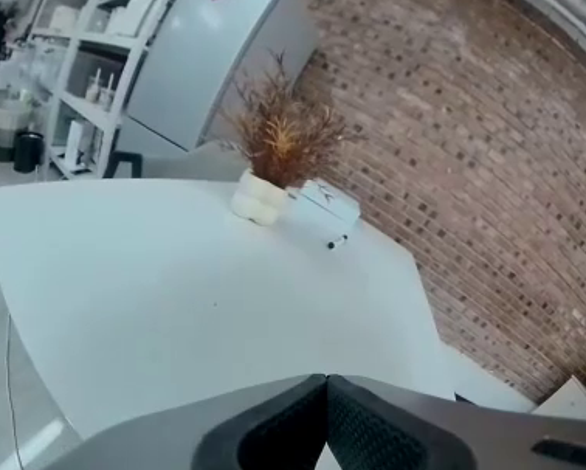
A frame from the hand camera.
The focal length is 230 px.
> Need depth of point (253, 55) from the camera.
Roughly 0.861 m.
> Could you estimate how far point (475, 297) is from the camera?
Roughly 1.168 m.
> Point (475, 297) is how far from point (253, 55)?
Roughly 1.741 m.
> What depth would a depth sensor at the camera report for point (495, 72)?
Roughly 0.910 m.
> which is nearer, point (224, 194) or point (520, 141)
Point (224, 194).
